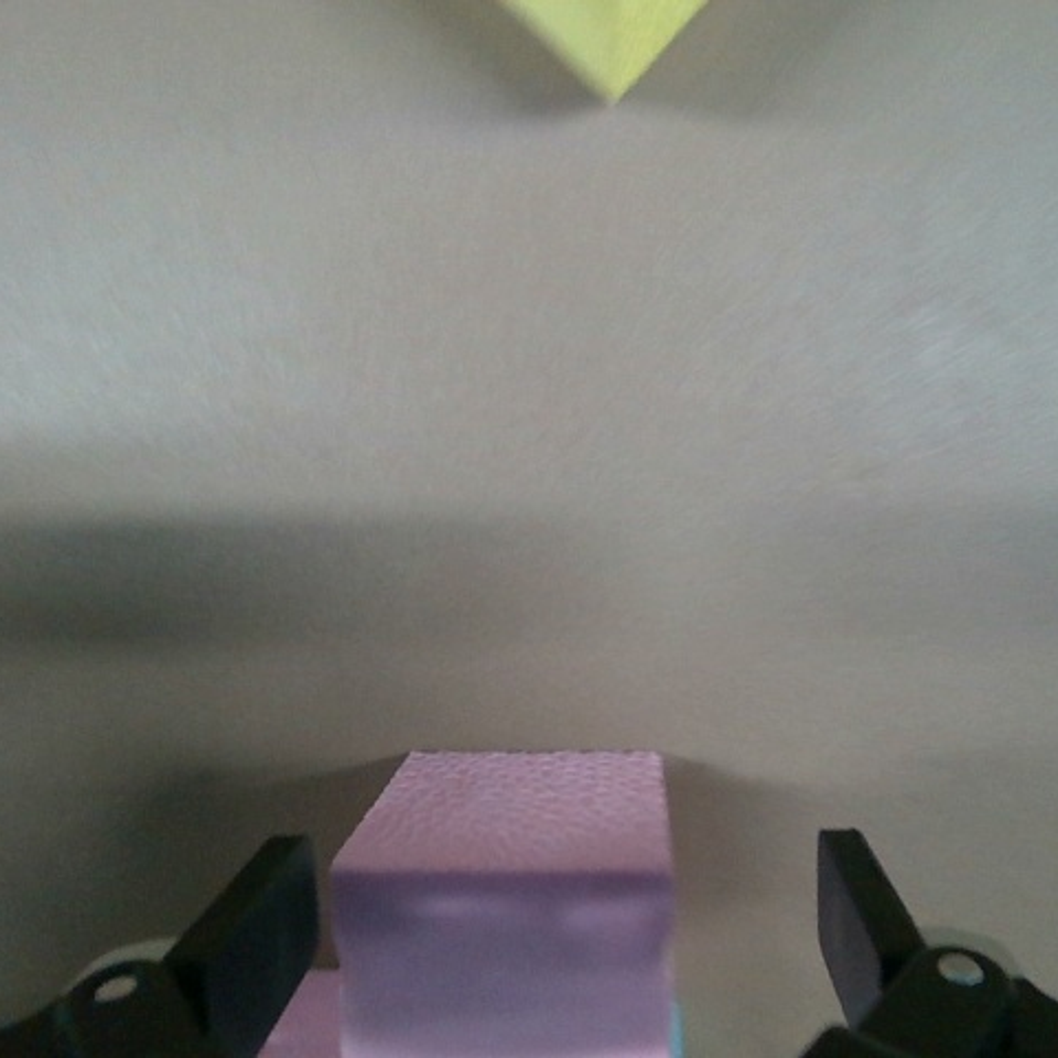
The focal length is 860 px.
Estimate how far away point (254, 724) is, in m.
0.202
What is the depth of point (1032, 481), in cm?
19.9
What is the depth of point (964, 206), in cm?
19.3
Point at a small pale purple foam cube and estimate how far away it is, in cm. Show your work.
Location: (501, 887)
Edges: (333, 904), (673, 904)
Apparent size = 673 - 333 = 340 px
True size: about 5.7 cm
Depth = focal length * true size / apparent size = 860 * 5.7 / 340 = 14.4 cm
